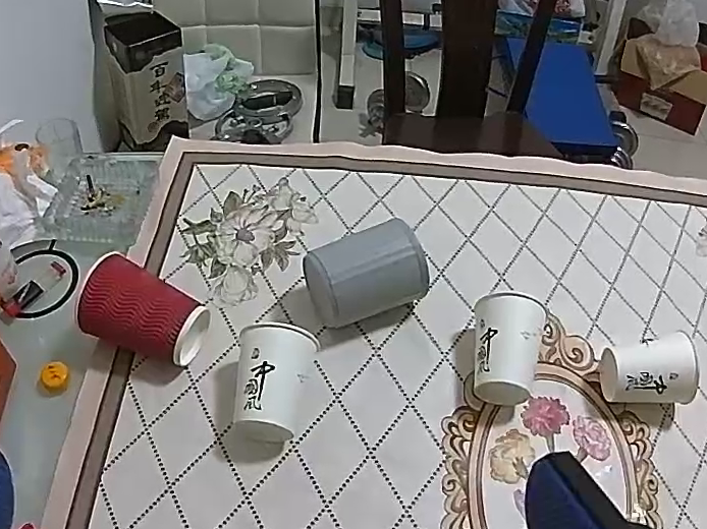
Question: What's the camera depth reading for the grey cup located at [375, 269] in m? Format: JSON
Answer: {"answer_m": 0.582}

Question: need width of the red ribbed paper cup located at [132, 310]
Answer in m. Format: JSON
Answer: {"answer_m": 0.074}

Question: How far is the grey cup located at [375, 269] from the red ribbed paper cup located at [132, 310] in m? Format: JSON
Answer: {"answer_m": 0.230}

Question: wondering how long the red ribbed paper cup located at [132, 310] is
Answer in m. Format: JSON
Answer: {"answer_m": 0.133}

